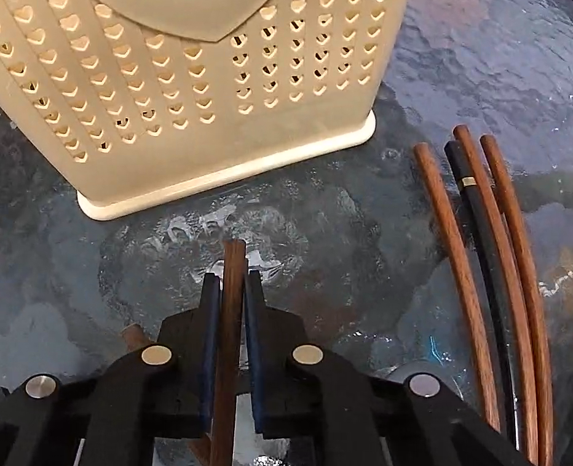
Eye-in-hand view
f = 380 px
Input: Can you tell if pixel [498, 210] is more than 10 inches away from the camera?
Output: no
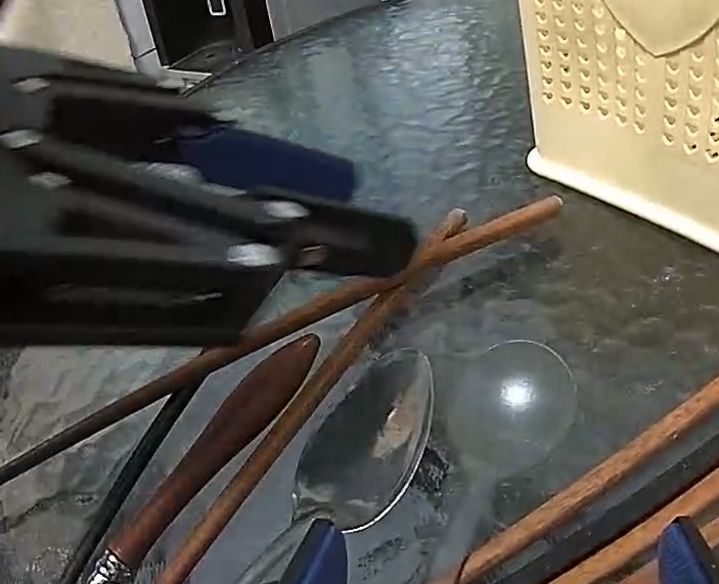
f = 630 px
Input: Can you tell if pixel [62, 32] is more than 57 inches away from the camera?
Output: no
